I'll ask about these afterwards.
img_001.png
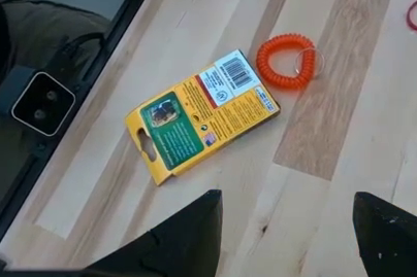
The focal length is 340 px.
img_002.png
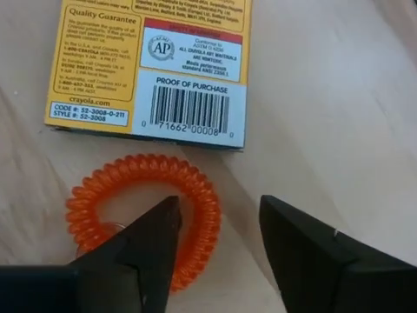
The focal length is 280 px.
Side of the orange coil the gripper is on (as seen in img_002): right
